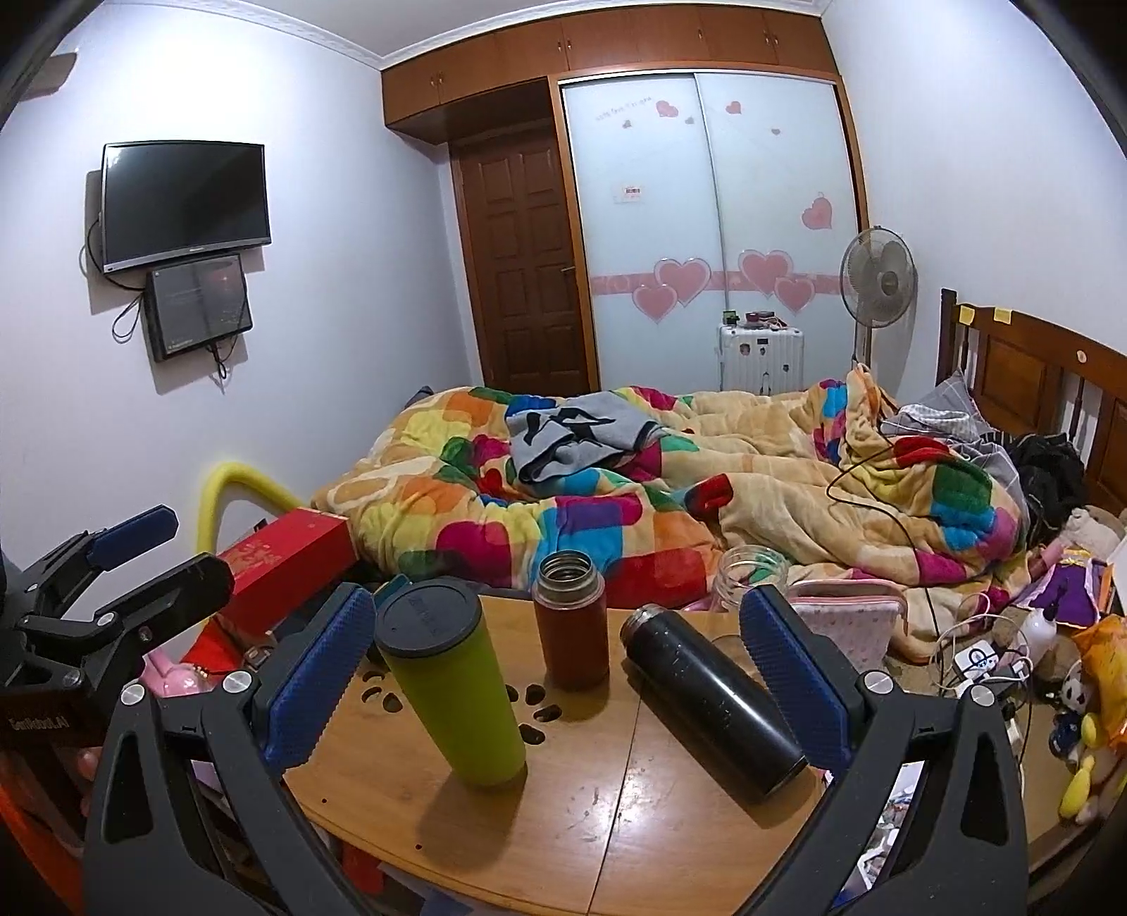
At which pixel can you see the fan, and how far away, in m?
[878, 279], 1.262 metres
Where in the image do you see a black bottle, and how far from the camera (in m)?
[712, 697], 0.281 metres
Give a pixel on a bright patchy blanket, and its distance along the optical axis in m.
[634, 508], 0.710 metres
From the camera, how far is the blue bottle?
There isn't a blue bottle in this view.
